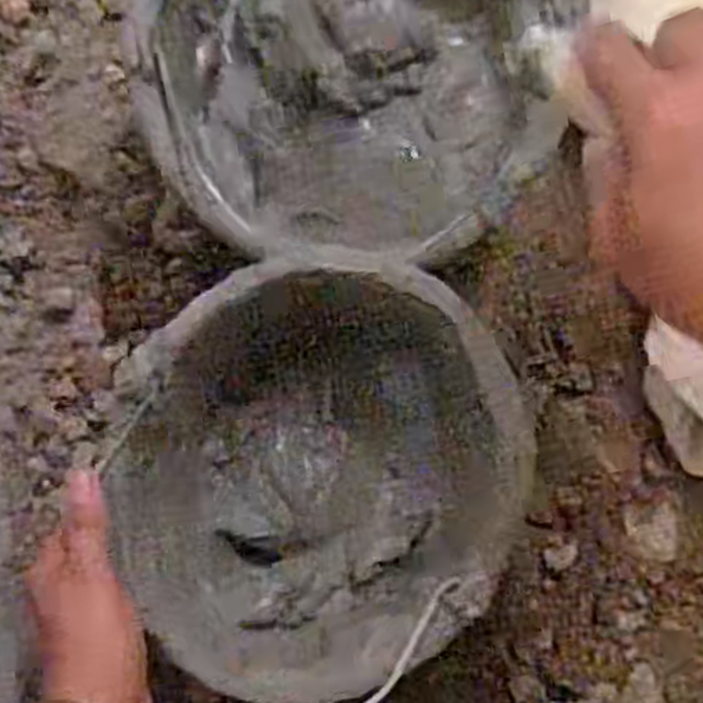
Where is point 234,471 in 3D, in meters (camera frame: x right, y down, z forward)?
(-0.079, 0.081, 0.639)

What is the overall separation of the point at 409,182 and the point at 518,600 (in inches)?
11.21

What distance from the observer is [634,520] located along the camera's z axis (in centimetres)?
64.2

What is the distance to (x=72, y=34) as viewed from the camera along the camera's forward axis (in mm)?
720

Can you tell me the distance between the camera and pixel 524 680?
63.8 centimetres

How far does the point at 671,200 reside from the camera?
1.142ft

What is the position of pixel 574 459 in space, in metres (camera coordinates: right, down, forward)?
(0.148, 0.073, 0.655)

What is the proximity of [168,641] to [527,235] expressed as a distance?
35.0cm

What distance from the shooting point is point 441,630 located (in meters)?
0.51

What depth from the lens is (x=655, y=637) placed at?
62.8 centimetres

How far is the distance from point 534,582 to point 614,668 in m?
0.07

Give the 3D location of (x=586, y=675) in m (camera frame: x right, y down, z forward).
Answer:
(0.153, 0.212, 0.632)

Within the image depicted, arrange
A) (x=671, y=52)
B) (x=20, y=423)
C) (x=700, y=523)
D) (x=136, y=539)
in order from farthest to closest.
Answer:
1. (x=20, y=423)
2. (x=700, y=523)
3. (x=136, y=539)
4. (x=671, y=52)

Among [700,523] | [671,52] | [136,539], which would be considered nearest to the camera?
[671,52]

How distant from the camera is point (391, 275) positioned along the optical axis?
0.53 meters

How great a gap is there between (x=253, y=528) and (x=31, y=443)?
202 mm

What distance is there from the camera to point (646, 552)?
63.7cm

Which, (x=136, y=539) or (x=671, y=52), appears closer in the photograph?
(x=671, y=52)

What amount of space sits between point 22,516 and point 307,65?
1.197ft

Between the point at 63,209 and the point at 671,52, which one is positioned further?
the point at 63,209

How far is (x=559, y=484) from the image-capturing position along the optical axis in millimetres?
656

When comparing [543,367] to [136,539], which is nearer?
[136,539]

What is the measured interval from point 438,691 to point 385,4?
1.434 ft
